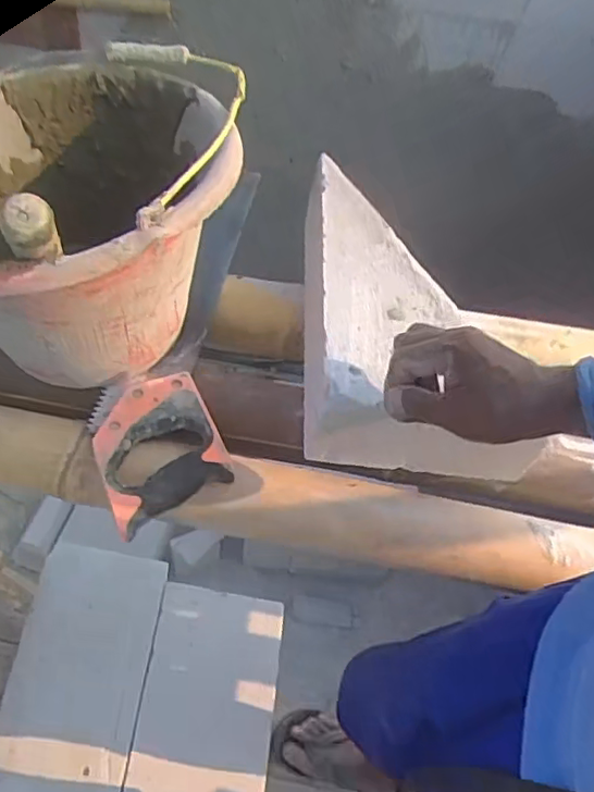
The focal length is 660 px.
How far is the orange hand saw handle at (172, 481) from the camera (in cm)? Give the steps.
Opposite edges: (123, 387), (181, 504)
Real size ≈ 11.9 cm
Apparent size = √((181 − 123)² + (504 − 387)²) = 131 px
Distance from the camera = focal length × real size ÷ apparent size = 660 × 11.9 ÷ 131 = 60.0 cm
